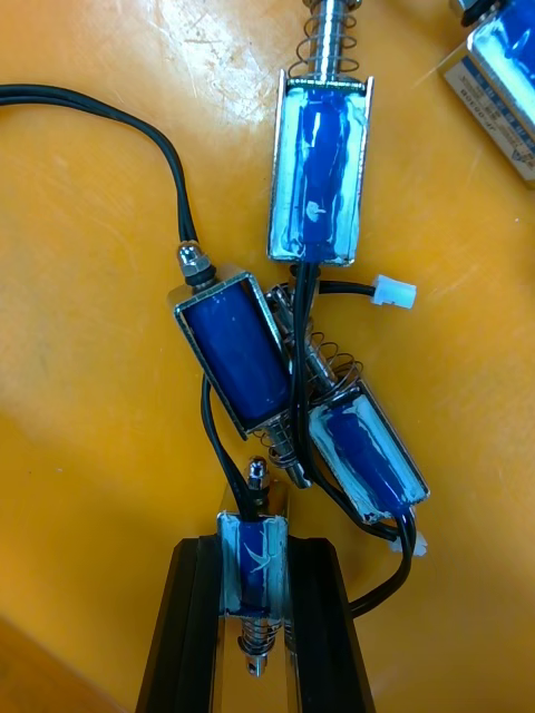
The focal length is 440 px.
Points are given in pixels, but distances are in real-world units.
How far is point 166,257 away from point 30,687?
12.1 cm

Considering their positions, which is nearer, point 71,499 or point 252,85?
point 252,85

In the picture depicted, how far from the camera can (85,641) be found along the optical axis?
12.1 cm

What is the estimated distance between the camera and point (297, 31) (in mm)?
79

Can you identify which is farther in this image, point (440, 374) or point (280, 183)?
point (440, 374)

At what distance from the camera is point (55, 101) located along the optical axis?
0.274 ft

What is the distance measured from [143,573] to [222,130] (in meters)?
0.108

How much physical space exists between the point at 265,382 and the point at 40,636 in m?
0.104

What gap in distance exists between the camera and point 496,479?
10.2cm

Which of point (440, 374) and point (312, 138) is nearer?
point (312, 138)

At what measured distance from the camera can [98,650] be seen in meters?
0.121

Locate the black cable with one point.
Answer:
(89, 106)

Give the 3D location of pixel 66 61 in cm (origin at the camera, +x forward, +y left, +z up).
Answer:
(8.2, 3.6, 5.4)

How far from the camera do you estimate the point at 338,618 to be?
77 mm

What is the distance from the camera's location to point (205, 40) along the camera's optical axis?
80 millimetres

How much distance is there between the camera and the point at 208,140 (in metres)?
0.085

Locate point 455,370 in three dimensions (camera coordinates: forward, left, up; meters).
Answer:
(0.095, -0.043, -0.005)

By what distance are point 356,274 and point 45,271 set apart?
66mm
